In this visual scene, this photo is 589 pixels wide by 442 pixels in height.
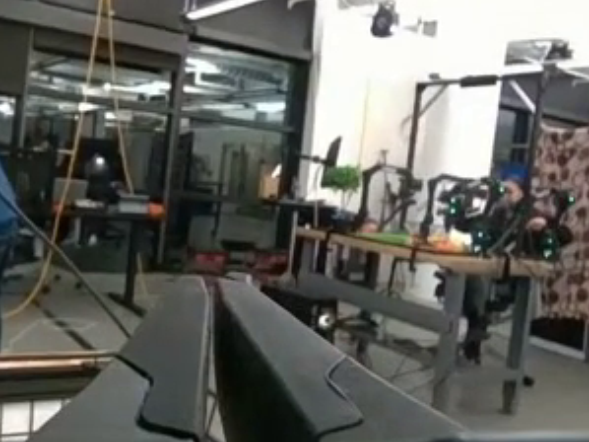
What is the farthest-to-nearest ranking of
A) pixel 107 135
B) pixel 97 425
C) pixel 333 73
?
1. pixel 333 73
2. pixel 107 135
3. pixel 97 425

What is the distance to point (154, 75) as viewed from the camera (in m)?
4.315

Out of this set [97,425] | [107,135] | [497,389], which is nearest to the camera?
[97,425]

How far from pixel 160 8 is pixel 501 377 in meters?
3.062

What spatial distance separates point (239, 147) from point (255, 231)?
0.625 meters

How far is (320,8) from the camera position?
477.2 cm

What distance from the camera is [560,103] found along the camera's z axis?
15.206 ft

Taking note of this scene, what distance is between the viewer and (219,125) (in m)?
4.569

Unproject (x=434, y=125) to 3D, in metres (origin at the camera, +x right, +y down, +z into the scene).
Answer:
(0.933, -0.668, 4.711)

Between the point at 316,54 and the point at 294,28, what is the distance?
25.0 centimetres

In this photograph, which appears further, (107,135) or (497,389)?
(107,135)

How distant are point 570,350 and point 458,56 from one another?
2.048m

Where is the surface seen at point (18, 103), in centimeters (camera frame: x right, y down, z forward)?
(-175.3, -74.9, 380.7)

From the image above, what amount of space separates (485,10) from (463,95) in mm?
583

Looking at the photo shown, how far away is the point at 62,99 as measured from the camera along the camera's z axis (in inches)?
155.44

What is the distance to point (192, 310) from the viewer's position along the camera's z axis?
8.8 centimetres

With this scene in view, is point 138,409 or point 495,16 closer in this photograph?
point 138,409

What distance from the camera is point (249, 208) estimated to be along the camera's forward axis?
471.2cm

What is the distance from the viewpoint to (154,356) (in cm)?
7.4

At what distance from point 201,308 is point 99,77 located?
432.3cm

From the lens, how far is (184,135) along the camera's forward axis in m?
4.430

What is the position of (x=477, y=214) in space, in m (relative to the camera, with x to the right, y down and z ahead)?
(0.842, -0.035, 3.282)
